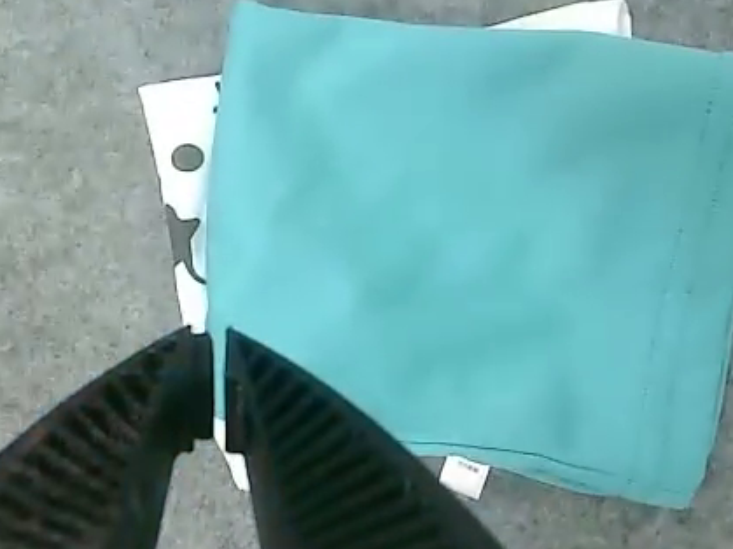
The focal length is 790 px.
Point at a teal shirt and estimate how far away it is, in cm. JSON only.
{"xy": [487, 228], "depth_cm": 25.6}
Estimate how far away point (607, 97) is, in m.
0.24
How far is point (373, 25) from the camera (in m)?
0.26
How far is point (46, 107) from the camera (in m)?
0.29
